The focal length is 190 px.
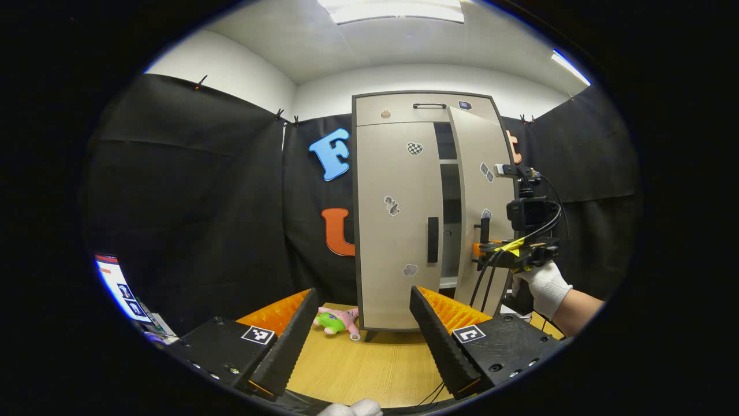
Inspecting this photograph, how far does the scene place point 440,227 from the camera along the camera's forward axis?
0.45 meters

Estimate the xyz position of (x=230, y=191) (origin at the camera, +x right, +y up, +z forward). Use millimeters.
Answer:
(-567, 91, 605)

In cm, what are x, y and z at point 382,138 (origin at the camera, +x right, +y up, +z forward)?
(4.0, 22.6, 47.1)

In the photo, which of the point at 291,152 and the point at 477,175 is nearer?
the point at 477,175

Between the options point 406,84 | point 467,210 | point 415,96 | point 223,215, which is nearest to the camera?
point 467,210

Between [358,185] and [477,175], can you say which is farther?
[358,185]

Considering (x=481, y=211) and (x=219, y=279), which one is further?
(x=219, y=279)

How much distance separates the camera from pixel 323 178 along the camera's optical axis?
959 millimetres

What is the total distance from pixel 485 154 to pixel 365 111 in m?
0.37

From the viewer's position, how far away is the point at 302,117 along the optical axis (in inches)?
52.79

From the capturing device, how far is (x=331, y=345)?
51.0 cm

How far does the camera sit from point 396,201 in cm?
46.6

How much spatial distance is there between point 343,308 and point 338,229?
51.2 cm

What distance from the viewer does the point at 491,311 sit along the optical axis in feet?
1.34

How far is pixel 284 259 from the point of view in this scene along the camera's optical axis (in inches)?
34.68

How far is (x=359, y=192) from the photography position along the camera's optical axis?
0.48 m

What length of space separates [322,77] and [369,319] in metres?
2.10

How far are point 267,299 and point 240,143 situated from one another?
84.5 cm

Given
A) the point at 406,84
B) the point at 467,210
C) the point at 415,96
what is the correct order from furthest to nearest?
the point at 406,84 → the point at 415,96 → the point at 467,210

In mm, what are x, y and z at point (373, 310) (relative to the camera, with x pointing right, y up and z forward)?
(18, -350, 495)

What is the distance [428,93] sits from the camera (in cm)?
44.6

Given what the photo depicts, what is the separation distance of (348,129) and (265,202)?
0.61m

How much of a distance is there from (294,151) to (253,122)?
32.3 cm
